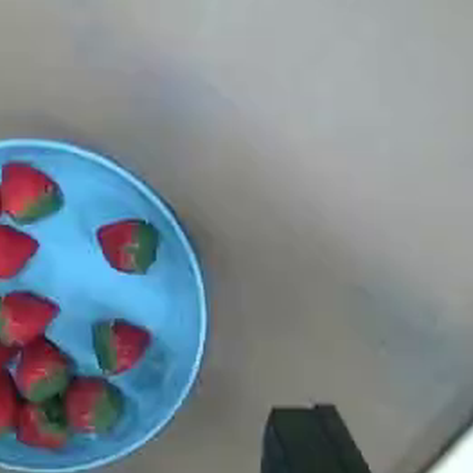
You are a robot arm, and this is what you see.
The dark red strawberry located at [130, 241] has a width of 3.1 cm.
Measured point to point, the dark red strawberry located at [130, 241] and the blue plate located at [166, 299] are 5.1 cm apart.
